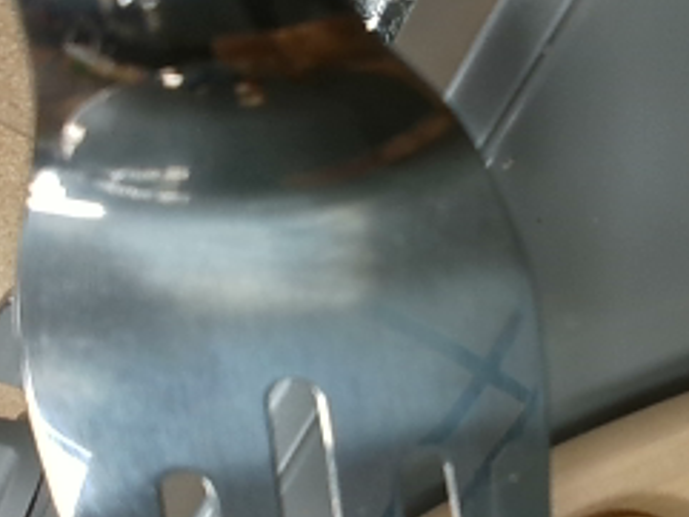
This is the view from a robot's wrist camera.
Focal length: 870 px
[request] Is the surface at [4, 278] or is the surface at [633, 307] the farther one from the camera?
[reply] The surface at [4, 278].
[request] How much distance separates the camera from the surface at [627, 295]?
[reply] About 13.8 cm.
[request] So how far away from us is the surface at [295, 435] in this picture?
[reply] About 14.9 cm.
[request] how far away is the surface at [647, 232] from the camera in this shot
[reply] About 13.3 cm.
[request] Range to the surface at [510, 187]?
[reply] About 13.0 cm.
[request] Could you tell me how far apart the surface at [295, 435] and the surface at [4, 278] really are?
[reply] About 30.0 cm.
